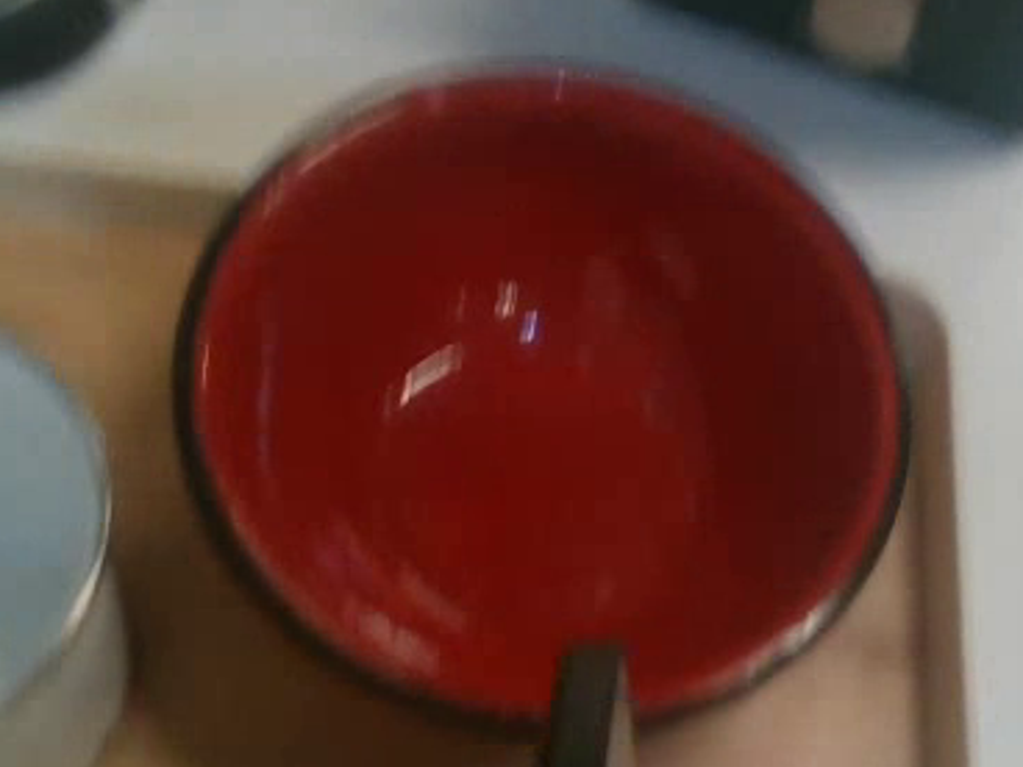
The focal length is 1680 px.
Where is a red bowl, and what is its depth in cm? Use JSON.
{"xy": [537, 373], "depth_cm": 40.7}
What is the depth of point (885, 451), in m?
0.364
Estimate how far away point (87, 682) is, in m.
0.327
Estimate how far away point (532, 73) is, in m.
0.391
